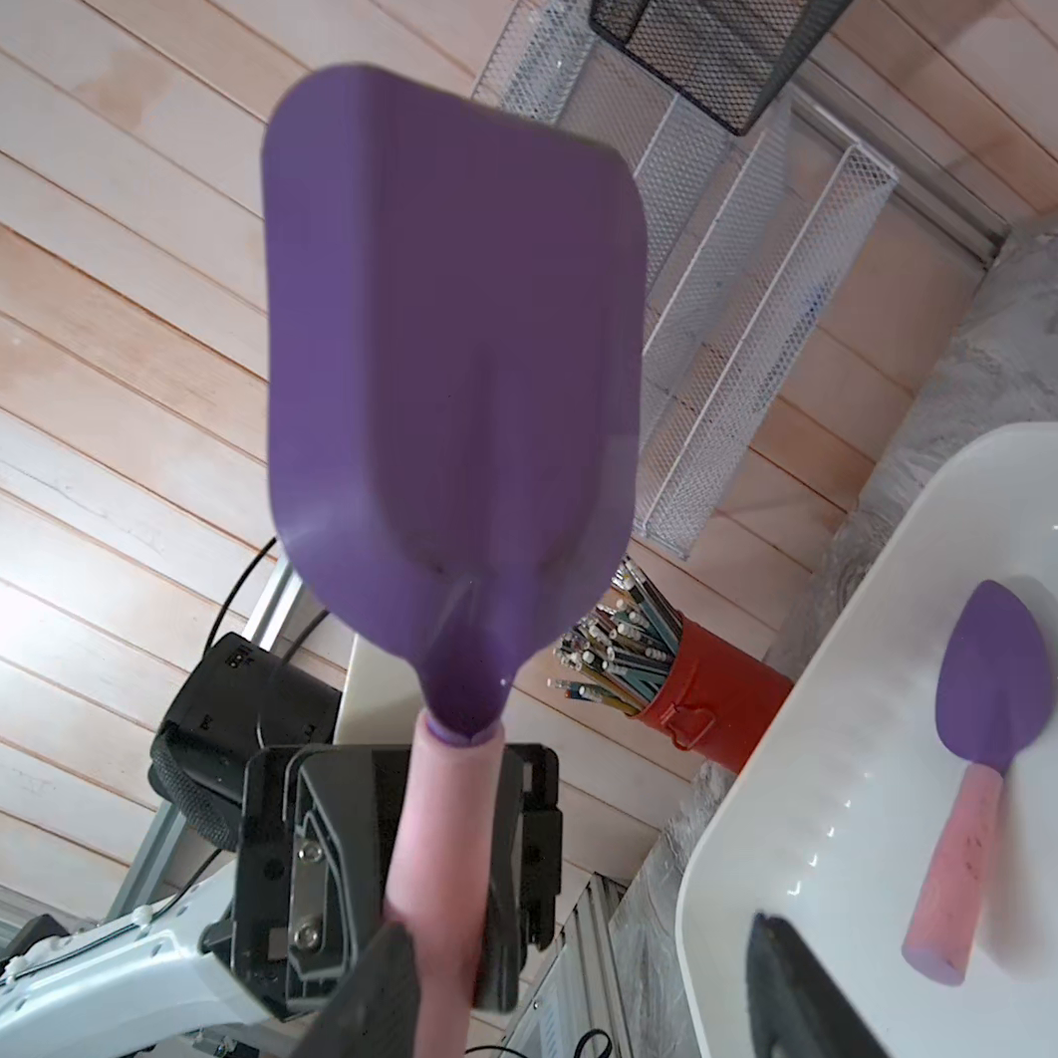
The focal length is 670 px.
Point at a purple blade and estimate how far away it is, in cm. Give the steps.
Location: (996, 670)
Endpoints: (969, 761), (1025, 606)
Size in pixels = sqrt((1025 - 969)^2 + (761 - 606)^2) = 165 px
Actual size: about 8.4 cm
Depth = focal length * actual size / size in pixels = 670 * 8.4 / 165 = 34.1 cm
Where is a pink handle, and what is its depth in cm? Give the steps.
Location: (936, 948)
Endpoints: (930, 977), (979, 764)
Size in pixels = sqrt((979 - 930)^2 + (977 - 764)^2) = 219 px
Actual size: about 10.0 cm
Depth = focal length * actual size / size in pixels = 670 * 10.0 / 219 = 30.6 cm
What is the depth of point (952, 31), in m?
0.502
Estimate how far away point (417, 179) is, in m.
0.107
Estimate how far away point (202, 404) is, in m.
0.617
